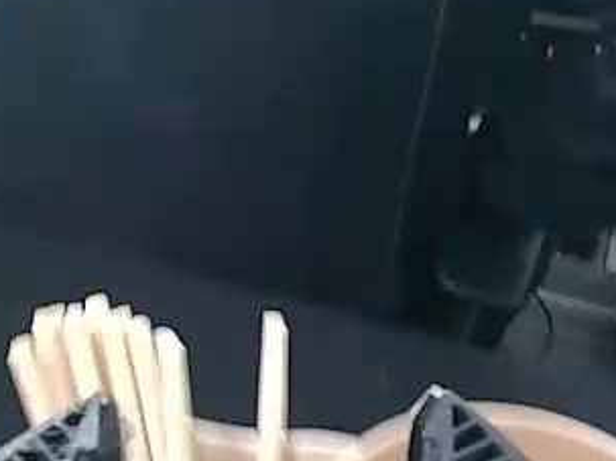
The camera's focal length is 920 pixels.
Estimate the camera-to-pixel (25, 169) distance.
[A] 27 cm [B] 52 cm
B
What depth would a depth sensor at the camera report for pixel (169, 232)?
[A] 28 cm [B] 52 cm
B
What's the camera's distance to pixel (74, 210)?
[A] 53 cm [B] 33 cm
A
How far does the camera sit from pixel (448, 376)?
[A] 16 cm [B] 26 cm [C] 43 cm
C
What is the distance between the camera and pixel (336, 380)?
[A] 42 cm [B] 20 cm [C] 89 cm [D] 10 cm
A
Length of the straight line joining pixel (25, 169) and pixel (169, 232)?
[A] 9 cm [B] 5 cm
A
